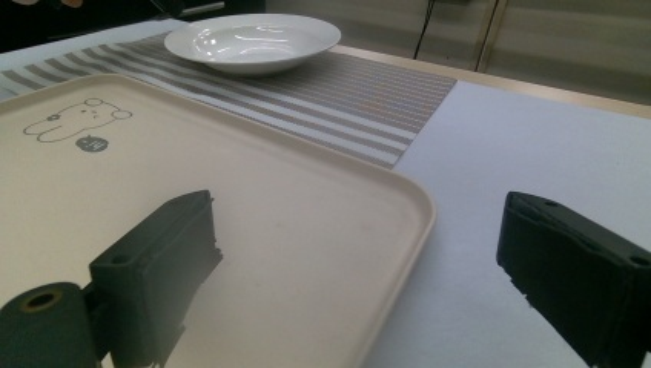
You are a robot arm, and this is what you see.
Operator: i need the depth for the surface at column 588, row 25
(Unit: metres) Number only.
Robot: 1.099
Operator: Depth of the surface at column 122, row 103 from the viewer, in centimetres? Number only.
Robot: 32.2
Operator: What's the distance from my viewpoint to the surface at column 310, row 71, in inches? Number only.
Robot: 15.5
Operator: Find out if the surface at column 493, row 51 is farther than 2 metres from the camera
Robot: no
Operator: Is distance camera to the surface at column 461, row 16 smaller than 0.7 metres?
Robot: no
